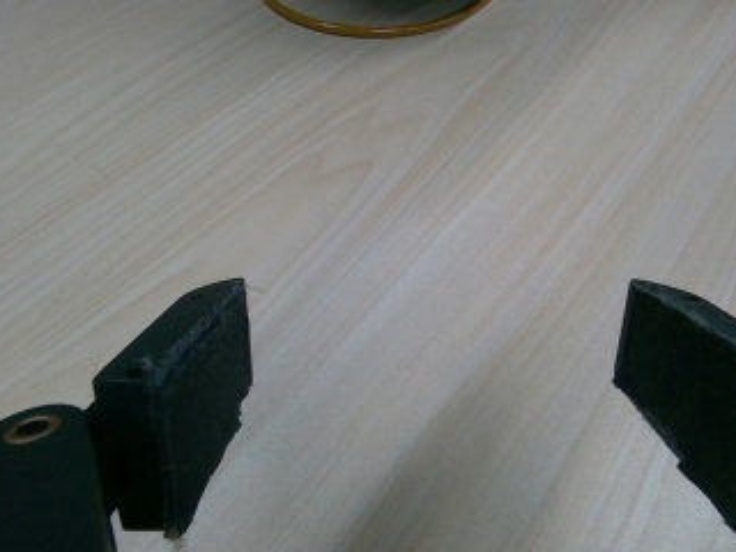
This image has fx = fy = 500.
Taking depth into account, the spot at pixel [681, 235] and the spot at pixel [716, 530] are 4.3 inches apart.
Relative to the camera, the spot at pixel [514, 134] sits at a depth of 9.2 inches.
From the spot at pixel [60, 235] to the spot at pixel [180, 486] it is 7.2 inches.
